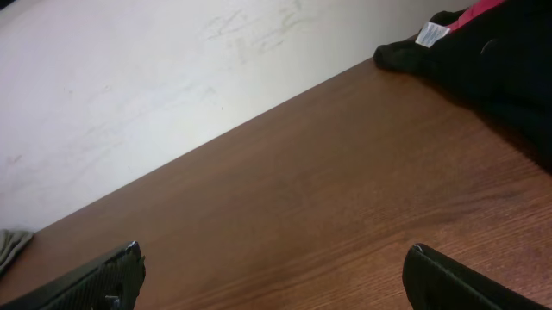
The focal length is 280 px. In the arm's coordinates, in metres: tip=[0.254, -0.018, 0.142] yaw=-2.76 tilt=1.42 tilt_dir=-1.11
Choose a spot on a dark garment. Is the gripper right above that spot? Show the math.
Dark garment: pixel (489, 61)
Where the gripper would land: below the picture
Offset right in the picture: about 0.215 m
Offset up in the picture: about 0.265 m
Picture right, in the arm's axes = (cos(yaw), sin(yaw)) = (cos(-2.76), sin(-2.76)) = (-0.928, -0.372)
Picture up, in the arm's axes = (-sin(yaw), cos(yaw)) = (0.372, -0.928)
Move = offset right * picture right + offset up * picture up = 0.215 * (-0.928, -0.372) + 0.265 * (0.372, -0.928) = (-0.101, -0.326) m
New position = tip + move = (0.254, -0.018) + (-0.101, -0.326) = (0.153, -0.344) m
Length of the move = sqrt((-0.101)^2 + (-0.326)^2) = 0.341 m
Lined up (within 0.02 m)? 0.341 >= 0.02, so no
